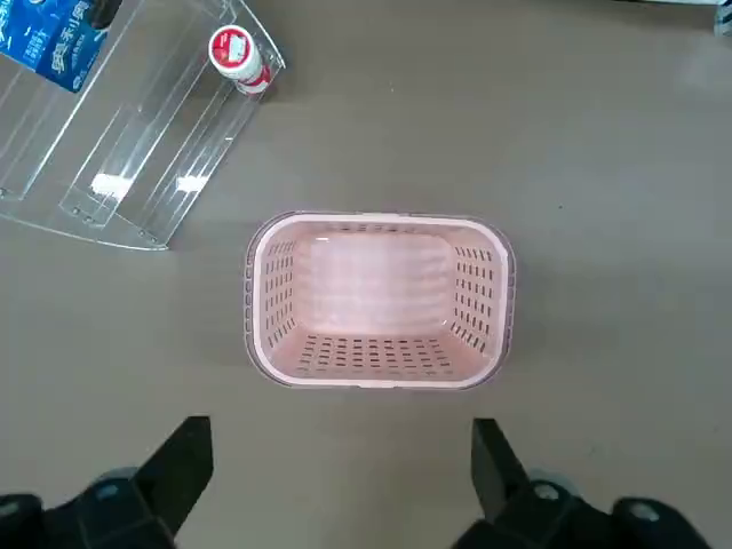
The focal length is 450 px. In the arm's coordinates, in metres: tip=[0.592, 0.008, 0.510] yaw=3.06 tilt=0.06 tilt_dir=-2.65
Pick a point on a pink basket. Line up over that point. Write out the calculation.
Pink basket: pixel (378, 216)
Going straight down, the gripper lands at: (350, 283)
Gap right in the picture ≈ 0.033 m
Gap up in the picture ≈ 0.090 m
Picture right, in the arm's axes = (cos(yaw), sin(yaw)) = (cos(3.06), sin(3.06)) = (-0.997, 0.082)
Picture up, in the arm's axes = (-sin(yaw), cos(yaw)) = (-0.082, -0.997)
Move = gap right × picture right + gap up × picture up = 0.033 × (-0.997, 0.082) + 0.090 × (-0.082, -0.997) = (-0.040, -0.087) m
Goal = tip + move = (0.592, 0.008) + (-0.040, -0.087) = (0.552, -0.079) m
Distance to move = √((-0.040)² + (-0.087)²) = 0.096 m
Lined up before moving (within 0.02 m)? 0.096 ≥ 0.02, so no
